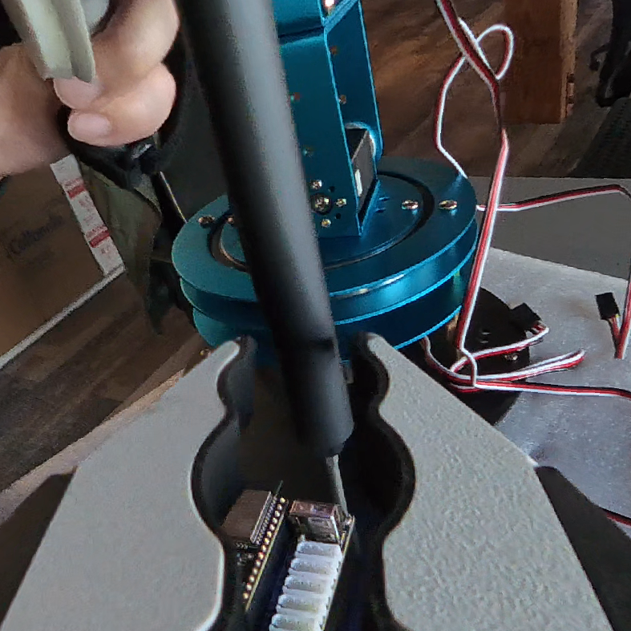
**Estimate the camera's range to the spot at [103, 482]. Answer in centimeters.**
~9 centimeters

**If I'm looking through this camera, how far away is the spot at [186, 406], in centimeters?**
~11 centimeters

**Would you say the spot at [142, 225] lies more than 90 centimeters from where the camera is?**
yes

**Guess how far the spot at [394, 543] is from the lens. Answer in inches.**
~3 inches

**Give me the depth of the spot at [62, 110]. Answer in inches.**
~8 inches

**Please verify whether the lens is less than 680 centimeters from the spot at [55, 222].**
yes

